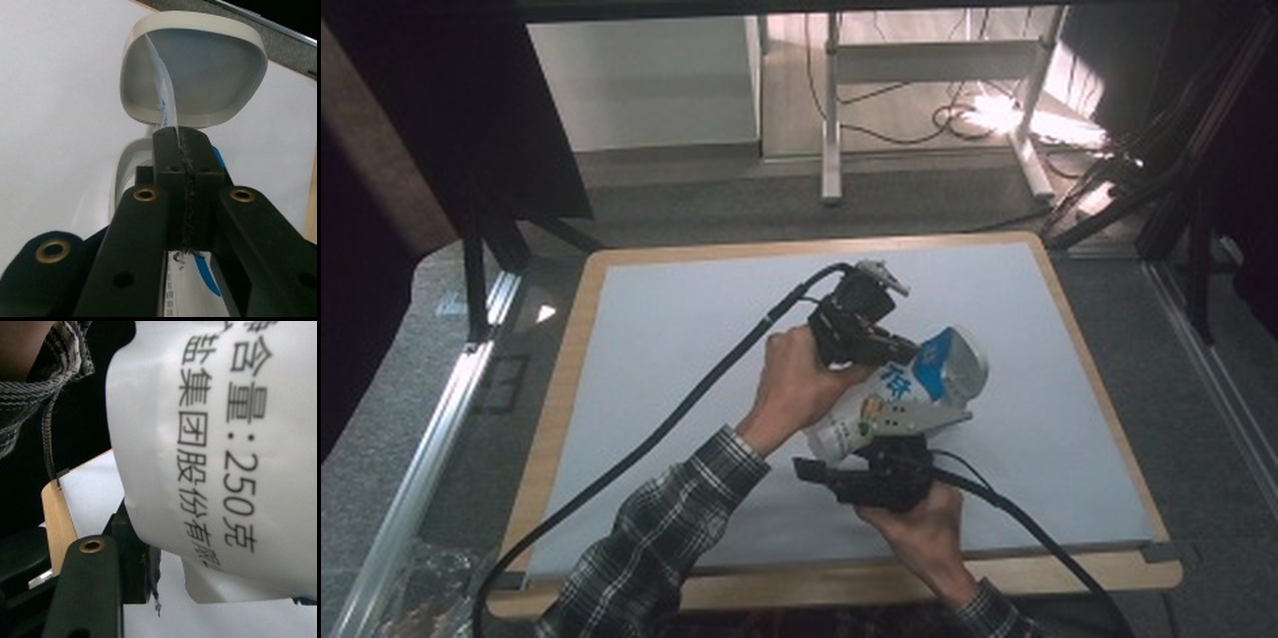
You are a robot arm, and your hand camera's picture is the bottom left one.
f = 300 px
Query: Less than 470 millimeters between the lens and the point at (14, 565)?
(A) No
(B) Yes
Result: B
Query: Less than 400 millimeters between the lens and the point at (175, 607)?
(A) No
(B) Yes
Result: B
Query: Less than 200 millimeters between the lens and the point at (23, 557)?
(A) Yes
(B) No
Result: B
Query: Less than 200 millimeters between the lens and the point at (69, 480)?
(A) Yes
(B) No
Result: B
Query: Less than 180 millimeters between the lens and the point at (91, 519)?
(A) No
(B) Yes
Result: A
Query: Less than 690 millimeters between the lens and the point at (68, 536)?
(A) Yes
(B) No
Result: A
